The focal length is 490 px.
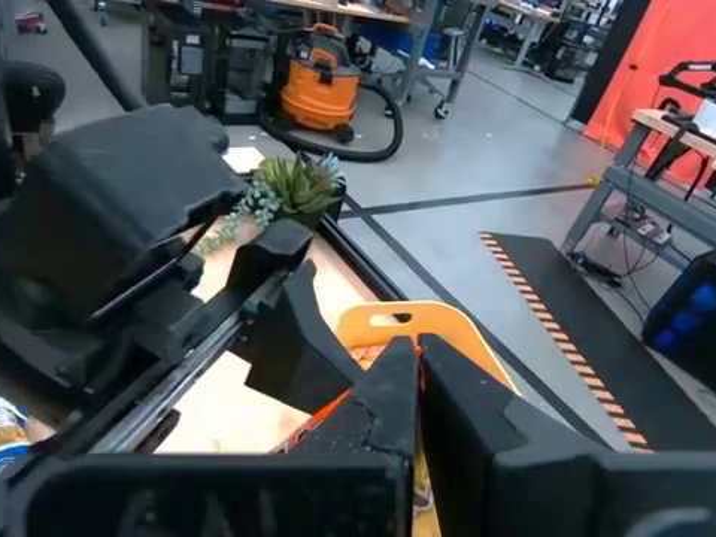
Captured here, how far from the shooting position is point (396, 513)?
3.6cm

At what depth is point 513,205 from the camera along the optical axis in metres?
3.070

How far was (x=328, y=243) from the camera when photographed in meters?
0.651

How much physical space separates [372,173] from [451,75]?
1469mm

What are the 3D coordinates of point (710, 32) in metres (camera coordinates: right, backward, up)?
(2.764, -3.712, 1.852)

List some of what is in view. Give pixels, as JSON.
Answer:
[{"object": "yellow bin", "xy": [404, 331]}]

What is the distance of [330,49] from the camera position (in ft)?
9.312

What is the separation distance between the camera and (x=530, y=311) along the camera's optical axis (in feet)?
7.163

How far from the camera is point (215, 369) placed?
0.446 meters

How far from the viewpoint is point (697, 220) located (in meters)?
2.314

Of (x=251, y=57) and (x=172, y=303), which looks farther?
(x=251, y=57)

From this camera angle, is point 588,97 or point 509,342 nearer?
point 509,342

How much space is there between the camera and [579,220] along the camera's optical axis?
2.711 m

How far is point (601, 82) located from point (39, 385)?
209.73 inches

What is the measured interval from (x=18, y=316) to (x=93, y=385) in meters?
0.029

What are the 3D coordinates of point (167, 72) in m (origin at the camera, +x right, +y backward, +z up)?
(-0.988, -2.501, 1.019)

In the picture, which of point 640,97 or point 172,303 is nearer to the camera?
point 172,303

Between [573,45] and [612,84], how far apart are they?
128.2 cm
